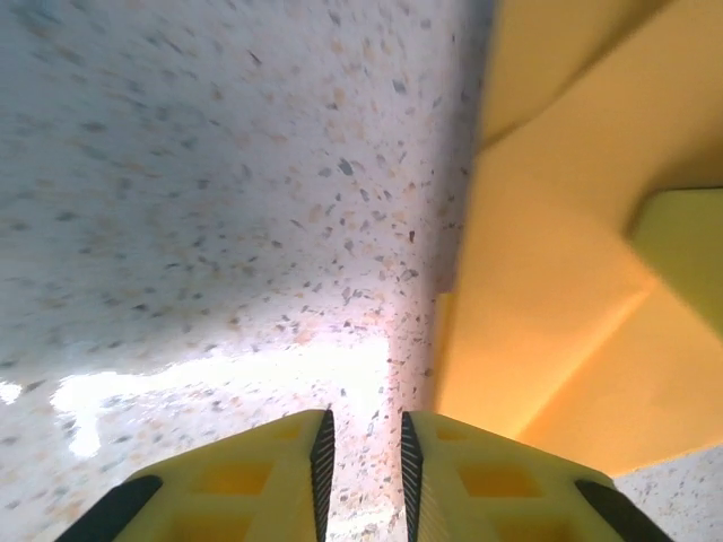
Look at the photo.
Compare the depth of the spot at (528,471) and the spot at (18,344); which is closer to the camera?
the spot at (528,471)
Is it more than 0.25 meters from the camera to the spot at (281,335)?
no
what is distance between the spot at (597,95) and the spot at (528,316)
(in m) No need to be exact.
0.06 meters
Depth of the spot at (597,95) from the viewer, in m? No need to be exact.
0.10 meters
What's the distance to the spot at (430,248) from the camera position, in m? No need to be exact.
0.14 meters
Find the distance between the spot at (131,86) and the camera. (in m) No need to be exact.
0.10 meters
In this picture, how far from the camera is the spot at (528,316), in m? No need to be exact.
0.13 meters
